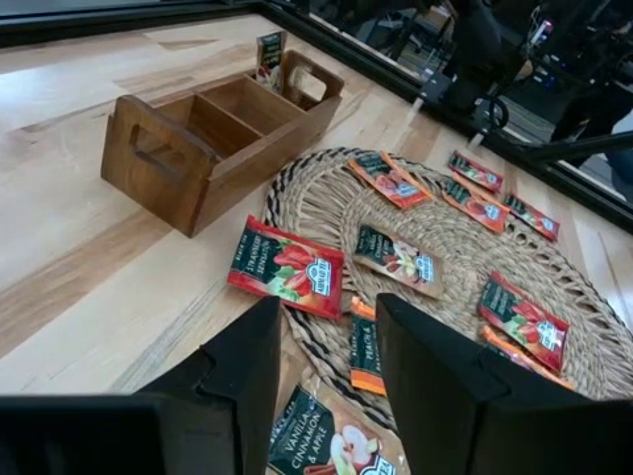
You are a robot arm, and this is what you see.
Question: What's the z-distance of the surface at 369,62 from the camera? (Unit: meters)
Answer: It's 0.706 meters away.

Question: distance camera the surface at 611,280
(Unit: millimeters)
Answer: The camera is 519 millimeters from the surface at 611,280.

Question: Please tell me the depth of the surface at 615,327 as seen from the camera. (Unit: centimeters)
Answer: Close to 42.4 centimeters.

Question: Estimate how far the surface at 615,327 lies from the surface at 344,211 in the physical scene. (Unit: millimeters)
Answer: Roughly 290 millimeters in a straight line.

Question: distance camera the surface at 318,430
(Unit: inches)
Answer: It's roughly 8.3 inches from the lens.

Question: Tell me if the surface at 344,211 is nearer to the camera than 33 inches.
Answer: yep

